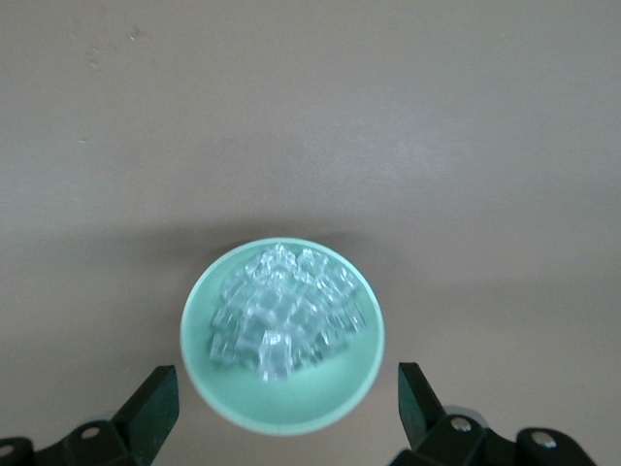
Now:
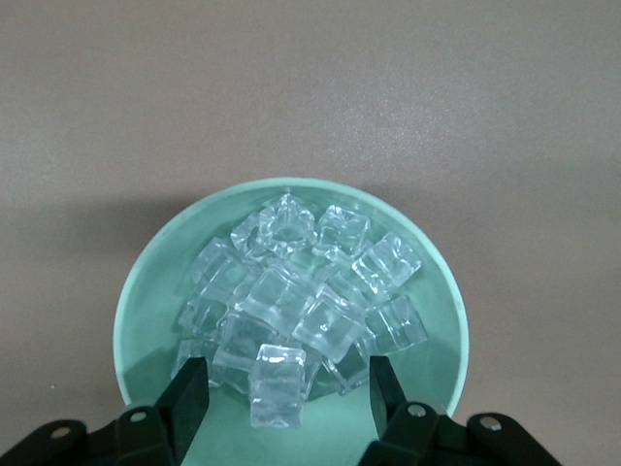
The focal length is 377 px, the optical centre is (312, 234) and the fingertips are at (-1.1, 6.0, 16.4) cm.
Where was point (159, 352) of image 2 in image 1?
[202, 341]
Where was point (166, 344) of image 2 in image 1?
[206, 336]
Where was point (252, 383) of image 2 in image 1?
[259, 355]
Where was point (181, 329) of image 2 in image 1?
[214, 327]
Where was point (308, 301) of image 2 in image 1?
[292, 307]
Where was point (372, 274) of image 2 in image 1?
[329, 290]
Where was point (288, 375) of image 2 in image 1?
[280, 351]
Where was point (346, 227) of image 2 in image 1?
[313, 264]
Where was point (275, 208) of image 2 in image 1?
[271, 252]
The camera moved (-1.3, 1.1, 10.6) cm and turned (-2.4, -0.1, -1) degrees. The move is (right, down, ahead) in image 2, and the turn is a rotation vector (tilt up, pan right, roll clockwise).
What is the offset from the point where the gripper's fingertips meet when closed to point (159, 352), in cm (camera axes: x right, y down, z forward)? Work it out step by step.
Same point in image 1: (202, 341)
Lens distortion: small
Without the rotation = (202, 341) rotated by (2.4, 0.1, 1) degrees = (202, 322)
Disparity in x = 202 - 159 = 43 px
Pixels from centre = 202 - 312 = -110 px
Depth = (focal length * move right - pixels from centre * move ahead) / disparity = (377 * (-1.3) - (-110) * 10.6) / 43 = (-490.1 - (-1166)) / 43 = 675.9 / 43 = 15.7 cm
Right of the camera = (x - centre x) * depth / focal length = (159 - 312) * 15.7 / 377 = -6.4 cm
Down from the camera = (y - centre y) * depth / focal length = (352 - 234) * 15.7 / 377 = 4.9 cm
Offset = (right, down, depth) - fingertips = (-6.4, 4.9, 15.7) - (-1.1, 6.0, 16.4) = (-5.3, -1.1, -0.7) cm
Is that point where the fingertips would close? no
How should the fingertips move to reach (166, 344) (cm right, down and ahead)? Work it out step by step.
Same point in image 1: (206, 336)
Lens distortion: small
Without the rotation = (206, 336) rotated by (2.4, 0.1, 1) degrees = (206, 317)
Disparity in x = 206 - 166 = 40 px
Pixels from centre = 206 - 312 = -106 px
Depth = (focal length * move right - pixels from centre * move ahead) / disparity = (377 * (-1.3) - (-106) * 10.6) / 40 = (-490.1 - (-1123.6)) / 40 = 633.5 / 40 = 15.8 cm
Right of the camera = (x - centre x) * depth / focal length = (166 - 312) * 15.8 / 377 = -6.1 cm
Down from the camera = (y - centre y) * depth / focal length = (344 - 234) * 15.8 / 377 = 4.6 cm
Offset = (right, down, depth) - fingertips = (-6.1, 4.6, 15.8) - (-1.1, 6.0, 16.4) = (-5.0, -1.4, -0.6) cm
Is that point where the fingertips would close? no
